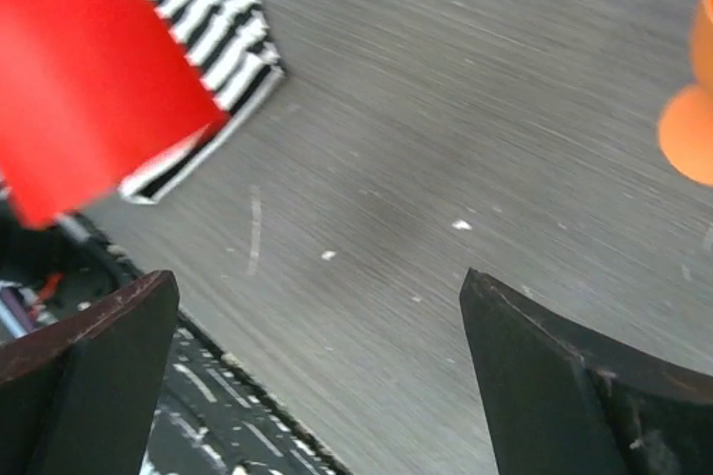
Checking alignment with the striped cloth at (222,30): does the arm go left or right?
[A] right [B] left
B
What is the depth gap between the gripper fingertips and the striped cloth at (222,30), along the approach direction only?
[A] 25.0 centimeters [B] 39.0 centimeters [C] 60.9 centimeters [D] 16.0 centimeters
B
